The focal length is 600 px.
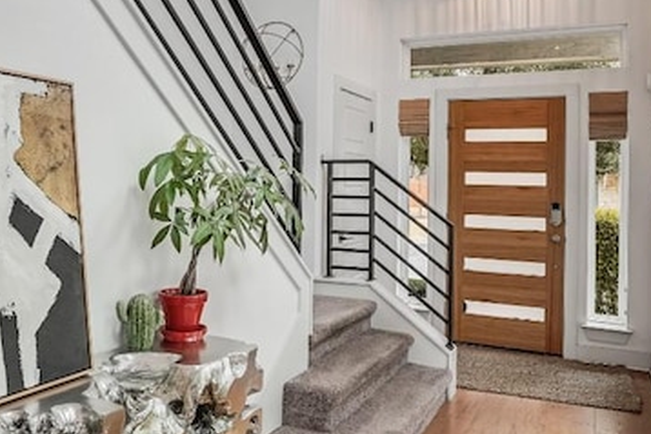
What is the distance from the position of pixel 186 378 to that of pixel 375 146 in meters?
3.98

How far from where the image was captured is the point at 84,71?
1.83m

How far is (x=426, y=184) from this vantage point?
18.1 feet

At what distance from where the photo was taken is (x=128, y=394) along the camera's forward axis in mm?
1574

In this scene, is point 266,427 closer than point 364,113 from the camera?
Yes

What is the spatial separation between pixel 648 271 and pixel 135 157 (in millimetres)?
4232

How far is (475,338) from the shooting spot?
5.33m

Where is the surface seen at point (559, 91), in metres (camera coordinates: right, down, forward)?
(1.92, -1.04, 5.03)

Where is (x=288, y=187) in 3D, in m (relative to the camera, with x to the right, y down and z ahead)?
(-0.26, -0.20, 4.07)

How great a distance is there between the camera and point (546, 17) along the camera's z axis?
5.02 meters

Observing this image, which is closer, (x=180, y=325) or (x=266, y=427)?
(x=180, y=325)

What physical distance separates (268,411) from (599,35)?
411 centimetres

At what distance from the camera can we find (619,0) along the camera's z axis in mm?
4830

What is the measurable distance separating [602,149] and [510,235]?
101 centimetres

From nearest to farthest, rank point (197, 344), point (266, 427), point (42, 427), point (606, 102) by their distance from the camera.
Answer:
point (42, 427) → point (197, 344) → point (266, 427) → point (606, 102)

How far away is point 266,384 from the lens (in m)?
2.76

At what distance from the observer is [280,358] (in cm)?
287

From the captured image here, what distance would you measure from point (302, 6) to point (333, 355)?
2527 millimetres

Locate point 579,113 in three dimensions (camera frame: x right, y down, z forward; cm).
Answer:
(206, -85, 499)

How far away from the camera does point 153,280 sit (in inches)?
82.9

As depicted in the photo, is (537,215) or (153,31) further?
(537,215)

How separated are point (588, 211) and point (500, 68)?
4.66 feet

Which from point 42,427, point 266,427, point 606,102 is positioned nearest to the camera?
point 42,427
